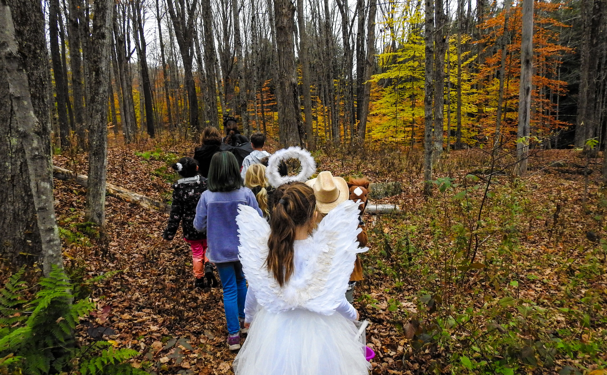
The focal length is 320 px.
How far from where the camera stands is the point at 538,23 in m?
21.9

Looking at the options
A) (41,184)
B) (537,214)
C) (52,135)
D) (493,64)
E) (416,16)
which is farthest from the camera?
(493,64)

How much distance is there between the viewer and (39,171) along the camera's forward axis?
116 inches

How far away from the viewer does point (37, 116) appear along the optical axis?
15.0 ft

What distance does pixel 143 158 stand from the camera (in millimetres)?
10969

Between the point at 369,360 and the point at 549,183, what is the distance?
402 inches

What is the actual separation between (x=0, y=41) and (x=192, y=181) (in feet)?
8.42

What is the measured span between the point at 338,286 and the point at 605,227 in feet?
23.7

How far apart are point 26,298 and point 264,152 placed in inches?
150

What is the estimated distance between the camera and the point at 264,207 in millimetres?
4359

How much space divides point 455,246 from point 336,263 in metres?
4.05

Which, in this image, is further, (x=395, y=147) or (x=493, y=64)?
(x=493, y=64)

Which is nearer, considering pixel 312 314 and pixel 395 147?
pixel 312 314

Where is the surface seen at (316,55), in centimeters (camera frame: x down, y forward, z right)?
(-1198, 2933, 114)

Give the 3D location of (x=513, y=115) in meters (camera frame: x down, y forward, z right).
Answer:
(-4.44, 19.98, 12.97)

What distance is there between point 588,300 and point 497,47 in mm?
29359

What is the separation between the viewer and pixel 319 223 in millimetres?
2162

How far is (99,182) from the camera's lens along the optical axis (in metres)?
5.96

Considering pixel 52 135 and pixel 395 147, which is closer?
pixel 52 135

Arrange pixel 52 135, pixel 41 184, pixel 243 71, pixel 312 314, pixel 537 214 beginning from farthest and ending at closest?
pixel 243 71, pixel 52 135, pixel 537 214, pixel 41 184, pixel 312 314

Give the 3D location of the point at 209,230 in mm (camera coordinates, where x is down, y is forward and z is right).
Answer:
(481, 3637, -1058)

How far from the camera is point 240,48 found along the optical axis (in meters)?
21.1

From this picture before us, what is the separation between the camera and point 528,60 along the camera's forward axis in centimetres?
1110
